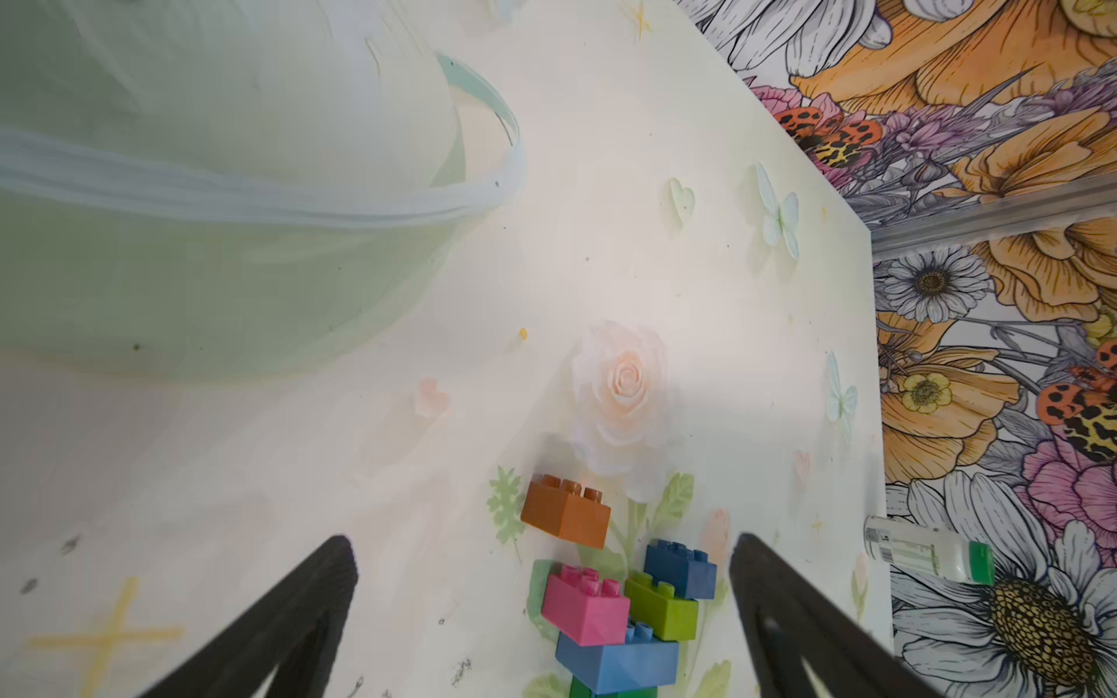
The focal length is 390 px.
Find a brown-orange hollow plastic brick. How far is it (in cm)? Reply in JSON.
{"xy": [564, 510], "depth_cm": 18.7}
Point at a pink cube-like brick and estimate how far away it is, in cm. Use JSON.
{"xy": [583, 602], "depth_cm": 19.1}
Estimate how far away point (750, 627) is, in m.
0.093
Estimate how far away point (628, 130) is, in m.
0.294
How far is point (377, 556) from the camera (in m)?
0.163
